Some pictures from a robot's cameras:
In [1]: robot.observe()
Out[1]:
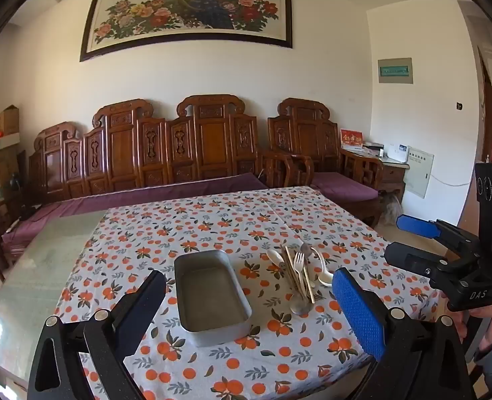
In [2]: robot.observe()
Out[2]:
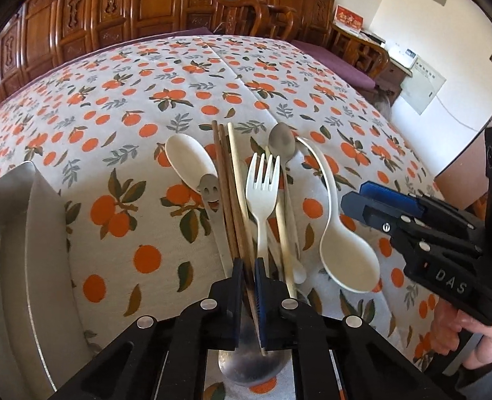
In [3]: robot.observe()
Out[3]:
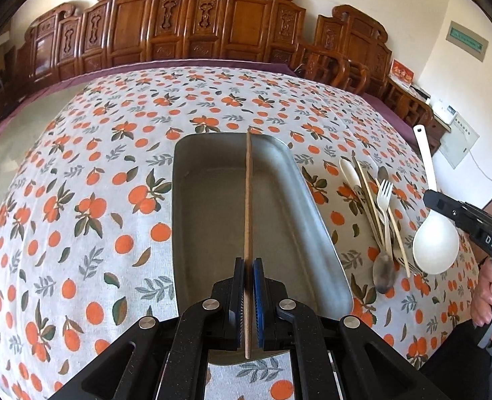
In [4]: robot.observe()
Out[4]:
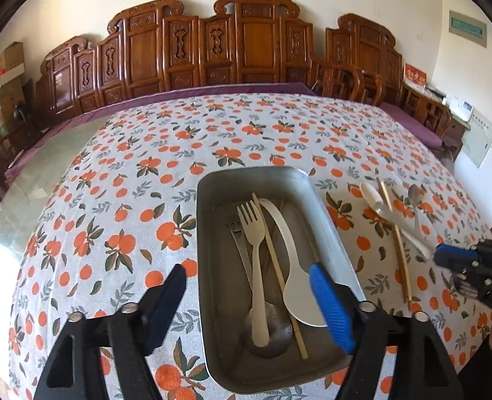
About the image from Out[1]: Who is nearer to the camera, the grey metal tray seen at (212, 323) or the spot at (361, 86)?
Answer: the grey metal tray seen at (212, 323)
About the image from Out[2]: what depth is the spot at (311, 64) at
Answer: about 42.2 cm
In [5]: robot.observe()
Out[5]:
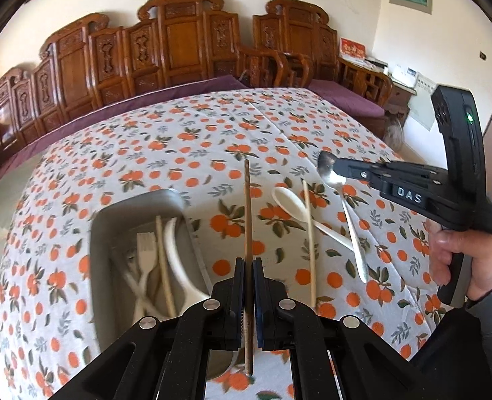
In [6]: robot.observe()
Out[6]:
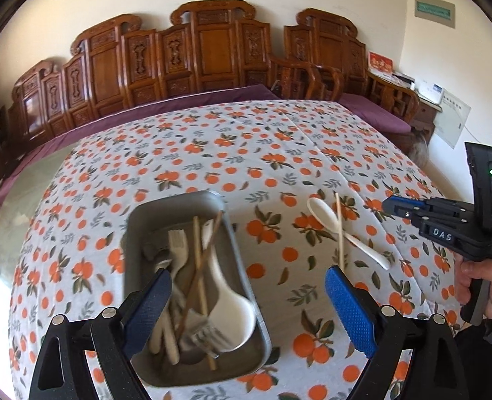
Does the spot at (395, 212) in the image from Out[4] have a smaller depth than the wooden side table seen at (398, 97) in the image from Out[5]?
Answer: yes
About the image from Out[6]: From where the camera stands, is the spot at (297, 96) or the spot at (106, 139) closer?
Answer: the spot at (106, 139)
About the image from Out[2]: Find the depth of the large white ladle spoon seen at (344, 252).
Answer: about 14.7 cm
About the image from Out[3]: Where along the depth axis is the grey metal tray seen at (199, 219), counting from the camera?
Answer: about 20.9 cm
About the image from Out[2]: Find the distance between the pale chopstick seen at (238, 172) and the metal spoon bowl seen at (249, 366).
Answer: about 14.4 cm
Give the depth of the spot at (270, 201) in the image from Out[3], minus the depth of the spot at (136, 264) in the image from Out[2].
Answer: 11.2 cm
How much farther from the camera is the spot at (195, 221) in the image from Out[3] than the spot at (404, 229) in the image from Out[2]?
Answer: 11.4 cm
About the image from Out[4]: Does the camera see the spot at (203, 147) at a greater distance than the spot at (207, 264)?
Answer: yes
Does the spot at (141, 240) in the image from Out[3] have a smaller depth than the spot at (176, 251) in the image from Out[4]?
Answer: yes
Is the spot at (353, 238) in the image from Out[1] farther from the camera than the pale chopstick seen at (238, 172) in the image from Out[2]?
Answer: yes
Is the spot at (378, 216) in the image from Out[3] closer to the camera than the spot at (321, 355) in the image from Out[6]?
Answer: no
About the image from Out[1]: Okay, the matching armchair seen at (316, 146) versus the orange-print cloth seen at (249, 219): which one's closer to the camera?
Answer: the orange-print cloth
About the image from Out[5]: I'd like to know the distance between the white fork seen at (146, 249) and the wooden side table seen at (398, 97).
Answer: about 183.3 cm
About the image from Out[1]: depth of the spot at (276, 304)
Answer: about 38.0 cm
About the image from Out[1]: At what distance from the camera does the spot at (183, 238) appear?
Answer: about 60.2 cm
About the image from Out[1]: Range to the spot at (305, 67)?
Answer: about 154.3 cm
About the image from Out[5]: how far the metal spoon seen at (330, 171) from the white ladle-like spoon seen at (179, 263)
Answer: about 19.0 cm
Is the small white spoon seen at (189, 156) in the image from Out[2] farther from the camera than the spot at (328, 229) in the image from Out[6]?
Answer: no
